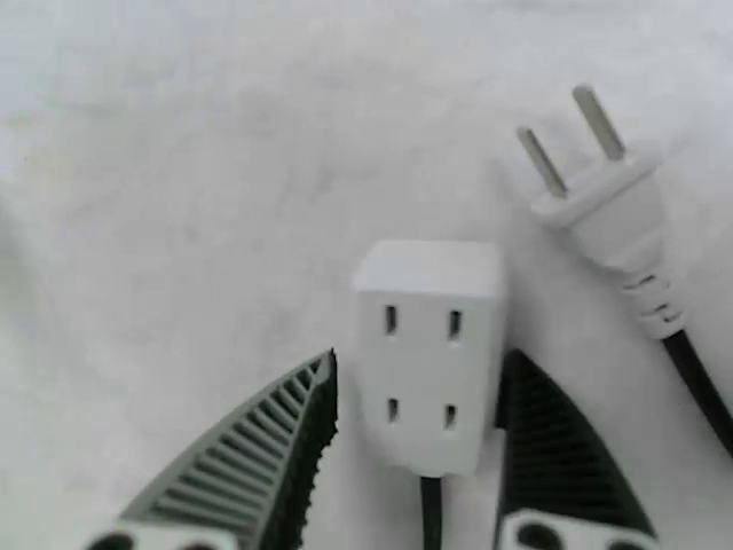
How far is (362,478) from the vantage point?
0.452 ft

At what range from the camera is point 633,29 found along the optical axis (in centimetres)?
9.9

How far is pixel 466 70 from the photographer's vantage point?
106 mm

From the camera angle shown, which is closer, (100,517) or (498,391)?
(498,391)

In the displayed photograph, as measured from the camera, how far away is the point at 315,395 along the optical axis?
0.367 ft

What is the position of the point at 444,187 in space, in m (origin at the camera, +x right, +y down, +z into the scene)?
(0.020, -0.018, 0.114)

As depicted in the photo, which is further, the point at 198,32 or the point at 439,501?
the point at 439,501

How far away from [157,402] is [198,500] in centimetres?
6.2

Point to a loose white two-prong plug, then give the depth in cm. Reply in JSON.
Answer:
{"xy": [601, 199], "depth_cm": 10.3}

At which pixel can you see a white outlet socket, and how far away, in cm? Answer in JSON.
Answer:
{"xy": [425, 356], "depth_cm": 10.9}

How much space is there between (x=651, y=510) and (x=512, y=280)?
2.71 inches

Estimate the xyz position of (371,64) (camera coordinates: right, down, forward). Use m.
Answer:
(0.004, -0.042, 0.108)

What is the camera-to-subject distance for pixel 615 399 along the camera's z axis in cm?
12.3

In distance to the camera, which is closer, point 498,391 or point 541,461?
point 541,461

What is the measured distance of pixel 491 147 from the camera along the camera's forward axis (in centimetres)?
11.0

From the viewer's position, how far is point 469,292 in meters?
0.102

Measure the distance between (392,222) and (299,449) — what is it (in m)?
0.052

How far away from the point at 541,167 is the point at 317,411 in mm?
68

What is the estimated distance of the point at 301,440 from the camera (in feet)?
0.330
